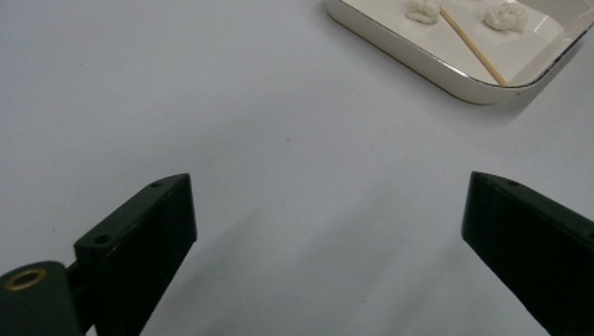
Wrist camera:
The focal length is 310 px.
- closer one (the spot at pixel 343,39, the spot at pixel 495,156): the spot at pixel 495,156
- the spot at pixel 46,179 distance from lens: 12.9cm
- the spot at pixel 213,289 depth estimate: 11.0cm
